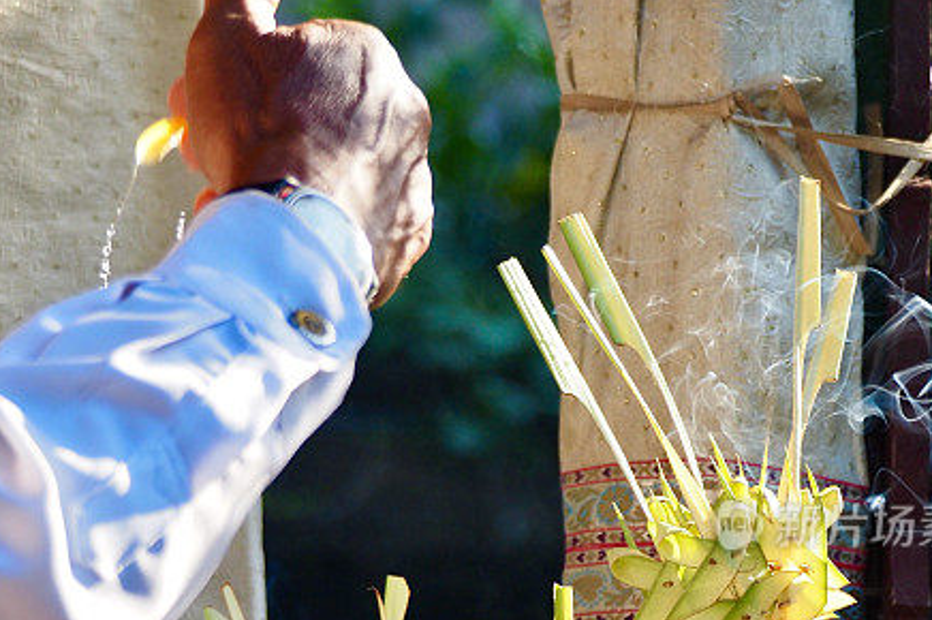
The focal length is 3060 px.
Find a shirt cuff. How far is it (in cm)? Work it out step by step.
Position in the image: (315, 221)
Edges: (216, 197), (373, 253)
Span in the image = √((373 − 216)² + (253 − 197)²) = 167 px
Actual span ≈ 6.5 cm
Distance from the camera = focal length × actual span ÷ span in the image = 3060 × 6.5 ÷ 167 = 119.1 cm
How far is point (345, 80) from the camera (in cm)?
123.3
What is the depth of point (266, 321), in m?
1.139
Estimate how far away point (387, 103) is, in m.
1.238
